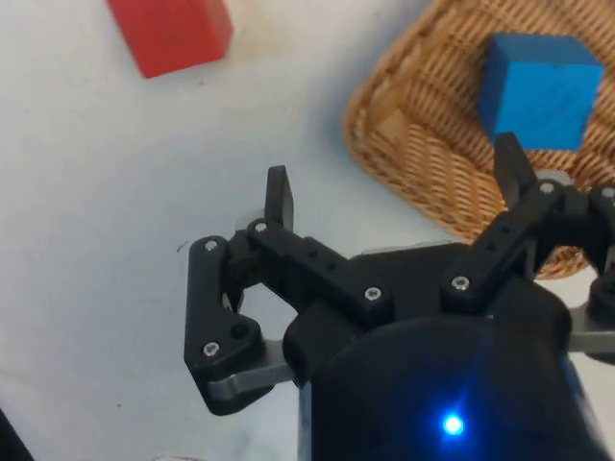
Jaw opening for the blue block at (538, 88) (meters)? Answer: roughly 0.067 meters
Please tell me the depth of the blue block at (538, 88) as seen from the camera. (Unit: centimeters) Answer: The depth is 30.9 centimeters.
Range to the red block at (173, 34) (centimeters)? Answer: 31.2 centimeters or so.
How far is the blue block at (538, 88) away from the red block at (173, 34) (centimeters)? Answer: ~19.4 centimeters
